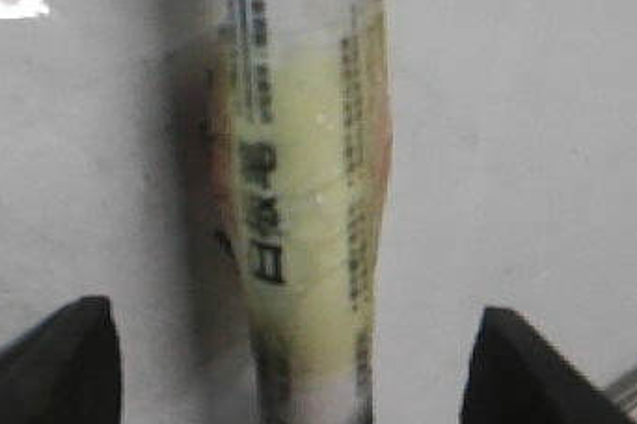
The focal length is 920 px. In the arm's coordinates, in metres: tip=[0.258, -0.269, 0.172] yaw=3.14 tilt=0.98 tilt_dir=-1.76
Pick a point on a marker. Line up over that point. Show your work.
Marker: pixel (302, 166)
Where the gripper would land: (290, 370)
Offset right in the image ≈ -0.007 m
Offset up in the image ≈ 0.014 m
Image right, in the arm's axes = (cos(yaw), sin(yaw)) = (cos(3.14), sin(3.14)) = (-1.000, 0.002)
Image up, in the arm's axes = (-sin(yaw), cos(yaw)) = (-0.002, -1.000)
Move = offset right × image right + offset up × image up = -0.007 × (-1.000, 0.002) + 0.014 × (-0.002, -1.000) = (0.007, -0.014) m
Target = tip + move = (0.258, -0.269) + (0.007, -0.014) = (0.265, -0.283) m
Length of the move = √(0.007² + (-0.014)²) = 0.016 m
Lined up to begin with (within 0.02 m)? 0.016 < 0.02, so yes
